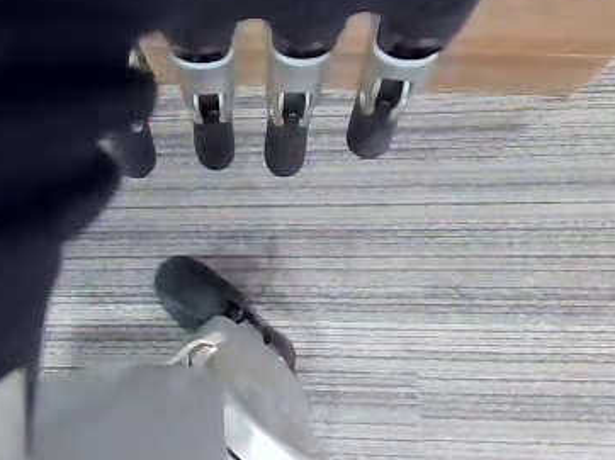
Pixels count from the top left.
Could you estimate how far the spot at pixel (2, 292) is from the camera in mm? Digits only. 61
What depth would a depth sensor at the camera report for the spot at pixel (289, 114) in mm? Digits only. 192
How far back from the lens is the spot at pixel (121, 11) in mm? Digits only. 62
